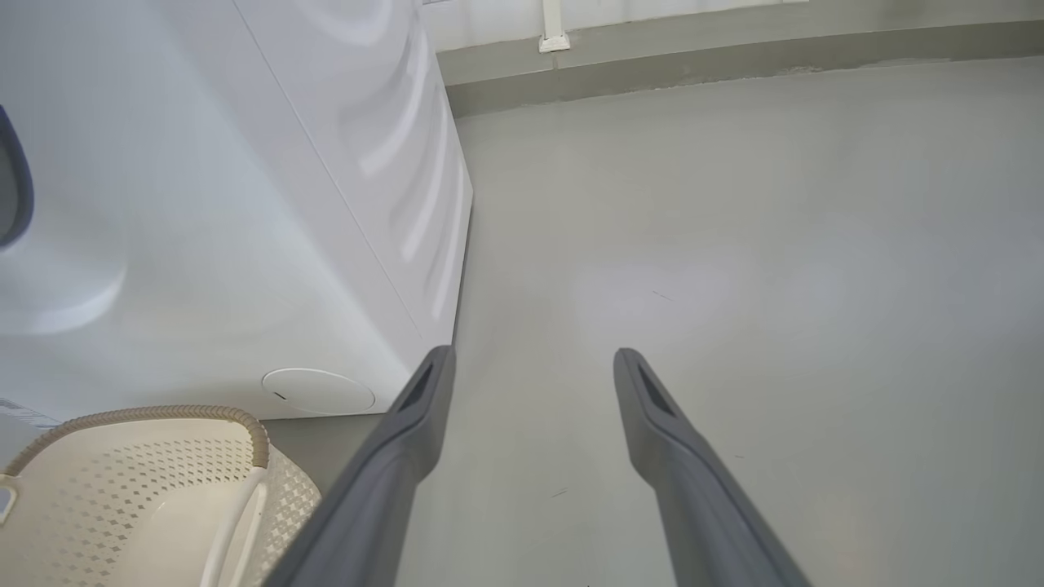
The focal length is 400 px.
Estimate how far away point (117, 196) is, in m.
0.215
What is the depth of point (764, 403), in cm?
39.1
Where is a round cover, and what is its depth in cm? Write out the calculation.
Position in the image: (317, 390)
Endpoints: (262, 378), (372, 405)
Size in the image = √((372 − 262)² + (405 − 378)²) = 113 px
True size ≈ 10.9 cm
Distance from the camera = focal length × true size ÷ size in the image = 400 × 10.9 ÷ 113 = 38.6 cm
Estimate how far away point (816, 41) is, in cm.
75.6
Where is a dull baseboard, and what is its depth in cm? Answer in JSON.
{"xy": [733, 56], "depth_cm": 78.1}
